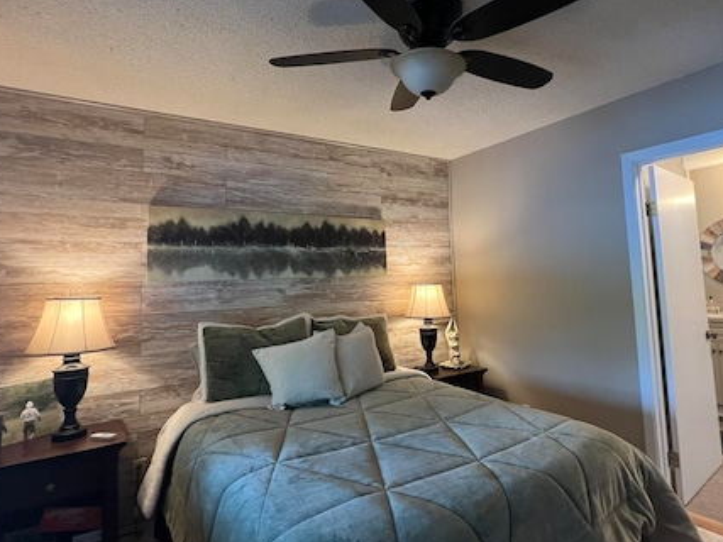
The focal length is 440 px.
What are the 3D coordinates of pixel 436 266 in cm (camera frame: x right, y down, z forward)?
(69, -5, 393)

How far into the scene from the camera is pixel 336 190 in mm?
3471

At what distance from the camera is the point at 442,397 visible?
2.39m

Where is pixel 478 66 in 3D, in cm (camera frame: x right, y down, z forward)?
(48, -82, 169)

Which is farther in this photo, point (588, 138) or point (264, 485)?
point (588, 138)

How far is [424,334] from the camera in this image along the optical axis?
349 cm

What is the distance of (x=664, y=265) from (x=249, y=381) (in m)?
2.58

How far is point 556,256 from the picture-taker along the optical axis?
3.02 m

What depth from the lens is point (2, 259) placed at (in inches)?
99.8

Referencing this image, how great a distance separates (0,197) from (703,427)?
438 cm

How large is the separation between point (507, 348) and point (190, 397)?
226 centimetres

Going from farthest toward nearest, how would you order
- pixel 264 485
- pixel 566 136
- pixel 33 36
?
pixel 566 136 > pixel 33 36 > pixel 264 485

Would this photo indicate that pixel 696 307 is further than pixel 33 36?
Yes

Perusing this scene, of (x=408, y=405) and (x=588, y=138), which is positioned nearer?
(x=408, y=405)

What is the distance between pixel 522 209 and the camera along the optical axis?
3.28 m

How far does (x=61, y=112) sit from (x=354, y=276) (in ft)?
6.82

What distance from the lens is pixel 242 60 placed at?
7.14 ft

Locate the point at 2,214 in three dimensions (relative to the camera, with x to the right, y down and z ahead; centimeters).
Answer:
(-186, -31, 254)

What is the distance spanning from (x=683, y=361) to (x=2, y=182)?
404cm

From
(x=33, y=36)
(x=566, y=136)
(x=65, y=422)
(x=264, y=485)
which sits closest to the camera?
(x=264, y=485)

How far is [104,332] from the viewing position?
8.01ft

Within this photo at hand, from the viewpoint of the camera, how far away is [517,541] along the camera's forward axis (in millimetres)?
1322

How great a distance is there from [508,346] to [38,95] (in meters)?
3.44
